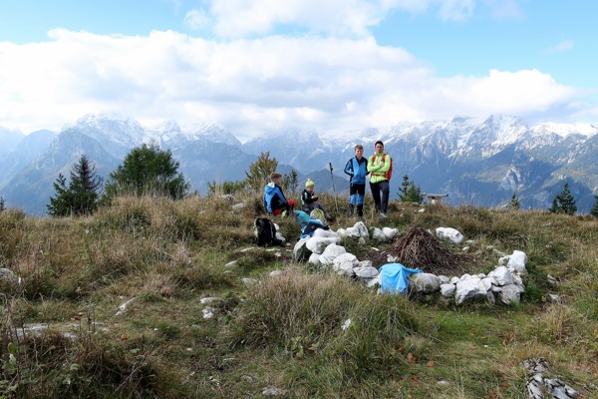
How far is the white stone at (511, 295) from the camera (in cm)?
498.0
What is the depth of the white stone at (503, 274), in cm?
518.8
